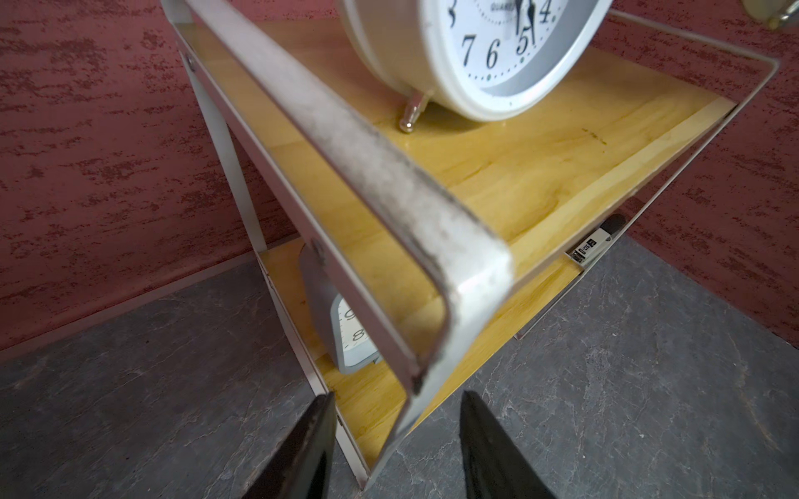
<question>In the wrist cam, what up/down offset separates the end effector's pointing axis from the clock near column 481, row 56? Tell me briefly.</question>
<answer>About 3.9 inches up.</answer>
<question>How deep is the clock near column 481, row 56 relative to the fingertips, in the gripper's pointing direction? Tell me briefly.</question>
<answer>1.8 inches or so.</answer>
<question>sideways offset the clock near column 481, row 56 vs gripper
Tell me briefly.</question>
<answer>1.1 inches right.</answer>
